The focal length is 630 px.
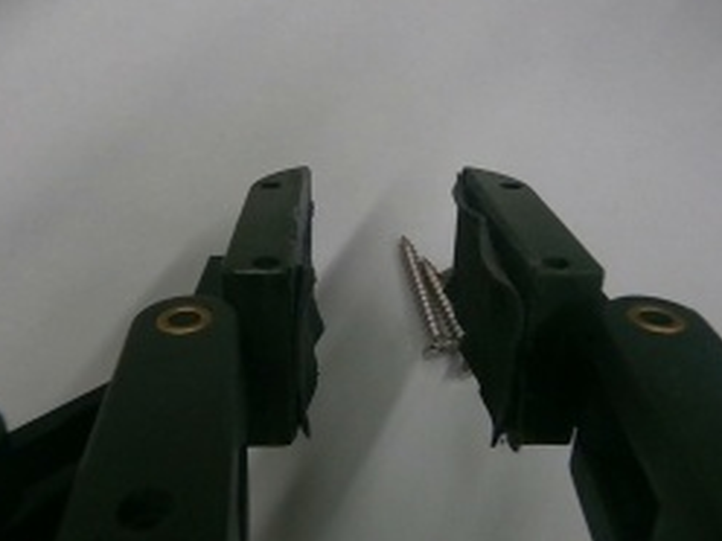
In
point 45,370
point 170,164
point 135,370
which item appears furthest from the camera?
point 170,164

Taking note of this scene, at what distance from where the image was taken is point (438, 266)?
132 millimetres

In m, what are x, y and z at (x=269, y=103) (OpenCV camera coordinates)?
(-0.020, -0.037, 0.139)

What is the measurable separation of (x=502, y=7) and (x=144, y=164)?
0.103 meters

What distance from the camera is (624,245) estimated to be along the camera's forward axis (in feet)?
0.474

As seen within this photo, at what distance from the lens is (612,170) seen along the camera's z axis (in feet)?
0.501

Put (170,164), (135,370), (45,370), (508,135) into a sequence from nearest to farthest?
(135,370) < (45,370) < (170,164) < (508,135)

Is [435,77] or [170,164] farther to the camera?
[435,77]

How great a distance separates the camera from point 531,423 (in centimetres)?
8.2

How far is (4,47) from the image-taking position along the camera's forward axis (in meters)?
0.129

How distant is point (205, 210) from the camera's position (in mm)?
126

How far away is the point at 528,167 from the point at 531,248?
73 mm

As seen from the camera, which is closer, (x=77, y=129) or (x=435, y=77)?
(x=77, y=129)

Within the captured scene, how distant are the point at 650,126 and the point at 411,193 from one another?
2.73 inches

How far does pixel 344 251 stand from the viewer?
0.424 ft

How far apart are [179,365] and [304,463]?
0.169ft

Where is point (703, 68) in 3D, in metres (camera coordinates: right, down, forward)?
(0.094, -0.056, 0.173)

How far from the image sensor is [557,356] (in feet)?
0.259

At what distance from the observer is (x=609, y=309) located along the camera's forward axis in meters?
0.075

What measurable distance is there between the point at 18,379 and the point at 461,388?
0.079m

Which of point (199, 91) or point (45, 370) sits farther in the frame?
point (199, 91)

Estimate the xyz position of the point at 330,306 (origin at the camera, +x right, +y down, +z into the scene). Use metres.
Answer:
(-0.006, 0.007, 0.124)

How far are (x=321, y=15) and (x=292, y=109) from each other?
3.0 cm
